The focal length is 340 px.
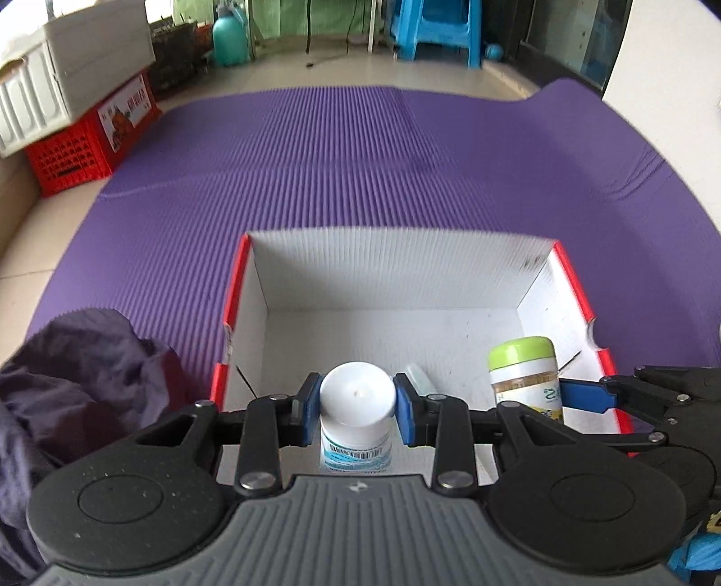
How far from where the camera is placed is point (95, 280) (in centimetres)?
35.7

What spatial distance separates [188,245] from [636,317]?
0.617 m

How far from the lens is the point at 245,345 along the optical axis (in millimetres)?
240

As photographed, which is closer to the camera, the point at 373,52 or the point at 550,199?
the point at 550,199

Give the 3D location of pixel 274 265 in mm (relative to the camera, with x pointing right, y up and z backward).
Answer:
(-71, 29, -282)

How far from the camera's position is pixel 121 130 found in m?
0.548

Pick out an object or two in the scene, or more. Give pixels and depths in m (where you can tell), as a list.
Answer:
- purple mat (360, 149): 0.541 m
- white wall (666, 67)

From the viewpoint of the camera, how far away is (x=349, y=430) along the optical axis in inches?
4.60

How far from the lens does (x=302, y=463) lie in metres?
0.250

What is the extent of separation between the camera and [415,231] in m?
0.264

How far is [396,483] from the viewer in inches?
2.37

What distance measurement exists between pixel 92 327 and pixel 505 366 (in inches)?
13.53

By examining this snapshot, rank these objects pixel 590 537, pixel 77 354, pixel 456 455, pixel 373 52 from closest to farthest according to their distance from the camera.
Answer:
pixel 590 537, pixel 456 455, pixel 77 354, pixel 373 52

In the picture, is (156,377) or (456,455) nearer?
(456,455)

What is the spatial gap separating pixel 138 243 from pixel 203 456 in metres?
0.438

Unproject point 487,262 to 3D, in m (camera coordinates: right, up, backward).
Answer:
(0.118, 0.034, -0.291)

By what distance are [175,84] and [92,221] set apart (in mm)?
715

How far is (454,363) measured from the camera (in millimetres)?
311
